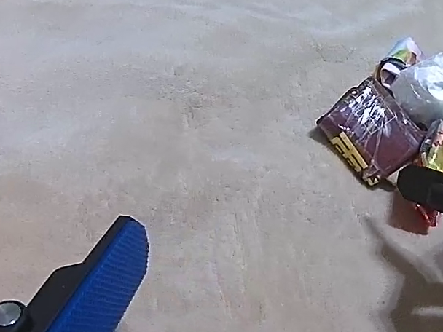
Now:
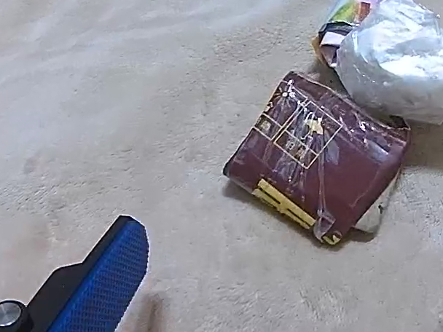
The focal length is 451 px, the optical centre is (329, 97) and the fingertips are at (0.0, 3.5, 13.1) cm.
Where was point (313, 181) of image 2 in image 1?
[373, 142]
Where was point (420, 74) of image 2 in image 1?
out of view
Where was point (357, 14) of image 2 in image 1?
[409, 58]
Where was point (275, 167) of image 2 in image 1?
[352, 126]
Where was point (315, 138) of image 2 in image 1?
[379, 118]
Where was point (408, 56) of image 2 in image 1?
out of view
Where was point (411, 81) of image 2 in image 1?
[442, 105]
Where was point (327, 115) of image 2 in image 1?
[388, 108]
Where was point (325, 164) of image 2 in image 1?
[382, 135]
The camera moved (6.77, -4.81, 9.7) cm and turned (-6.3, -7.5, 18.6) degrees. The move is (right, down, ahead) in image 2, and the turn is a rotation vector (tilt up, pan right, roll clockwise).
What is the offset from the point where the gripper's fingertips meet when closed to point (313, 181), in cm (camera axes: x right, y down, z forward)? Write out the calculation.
Same point in image 1: (373, 142)
Lens distortion: small
With the camera's turn undone = (373, 142) rotated by (6.3, 7.5, -18.6) degrees = (437, 67)
Shift in x = 437 − 313 = 124 px
Pixels from centre = 437 − 329 = 108 px
Depth = (focal length × move right − pixels from centre × move ahead) / shift = (451 × 6.77 − 108 × 9.7) / 124 = (3053.27 − 1047.6) / 124 = 2005.67 / 124 = 16.2 cm
Right of the camera = (x − centre x) × depth / focal length = (313 − 329) × 16.2 / 451 = -0.6 cm
Down from the camera = (y − centre y) × depth / focal length = (181 − 97) × 16.2 / 451 = 3.0 cm
Offset = (right, down, depth) − fingertips = (-0.6, 3.0, 16.2) − (0.0, 3.5, 13.1) = (-0.6, -0.5, 3.1) cm
Between the fingers? no
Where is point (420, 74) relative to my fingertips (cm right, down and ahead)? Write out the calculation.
Same point in image 1: out of view, so can't triangulate
Estimated depth ≈ 16.5 cm
Right of the camera = (x − centre x) × depth / focal length = (420 − 329) × 16.5 / 451 = 3.3 cm
Down from the camera = (y − centre y) × depth / focal length = (74 − 97) × 16.5 / 451 = -0.8 cm
Offset = (right, down, depth) − fingertips = (3.3, -0.8, 16.5) − (0.0, 3.5, 13.1) = (3.3, -4.3, 3.4) cm
Between the fingers? no
